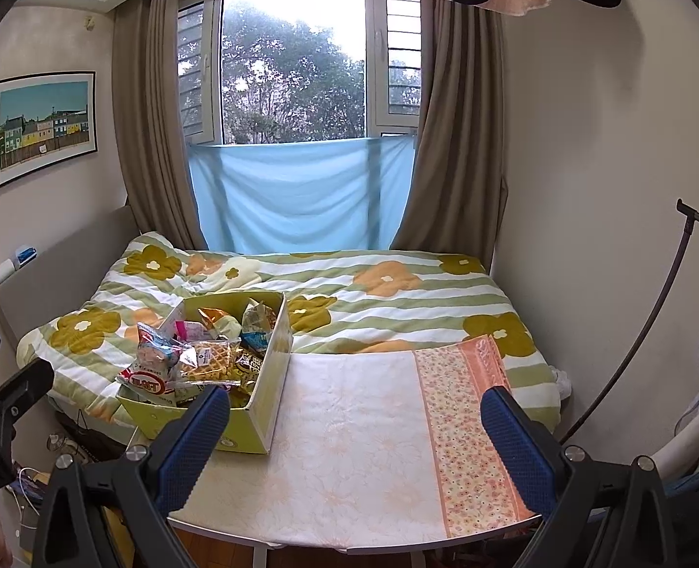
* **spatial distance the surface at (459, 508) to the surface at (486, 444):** 13 centimeters.
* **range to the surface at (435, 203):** 155 centimeters.
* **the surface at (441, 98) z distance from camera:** 125 centimeters.
